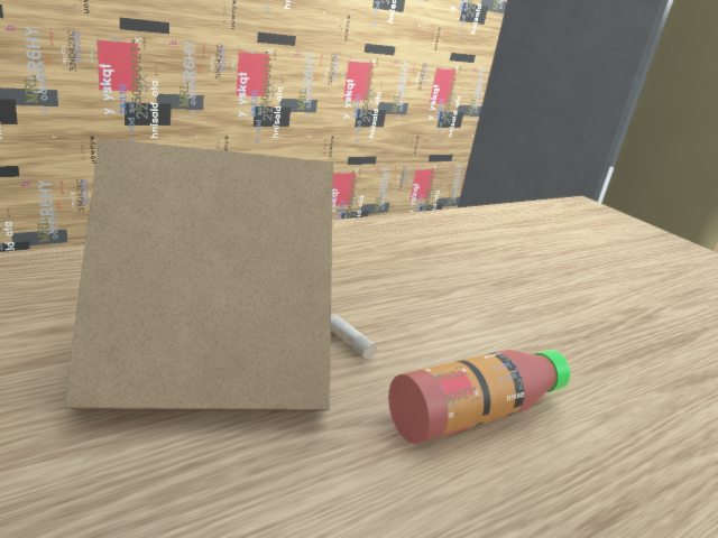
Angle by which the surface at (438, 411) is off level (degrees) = 61
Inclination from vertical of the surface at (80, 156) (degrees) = 0
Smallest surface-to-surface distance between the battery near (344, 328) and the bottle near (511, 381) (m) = 0.059
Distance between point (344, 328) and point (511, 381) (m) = 0.139
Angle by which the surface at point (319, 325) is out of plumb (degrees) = 42
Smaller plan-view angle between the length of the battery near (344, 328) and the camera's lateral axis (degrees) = 50
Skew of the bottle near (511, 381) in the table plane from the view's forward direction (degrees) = 56
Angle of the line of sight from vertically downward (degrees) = 64
